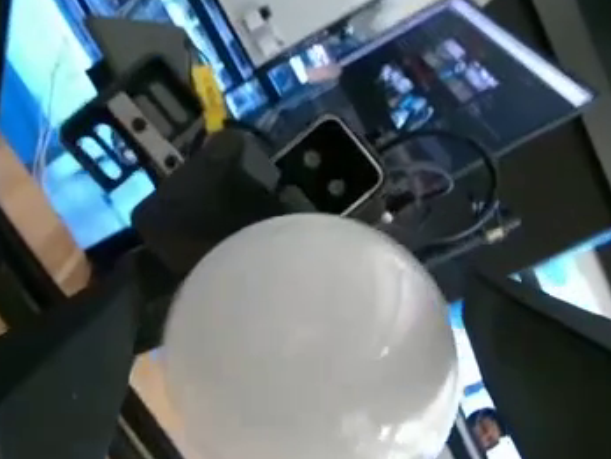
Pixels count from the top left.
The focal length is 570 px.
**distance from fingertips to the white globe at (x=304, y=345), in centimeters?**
Approximately 1.0 cm.

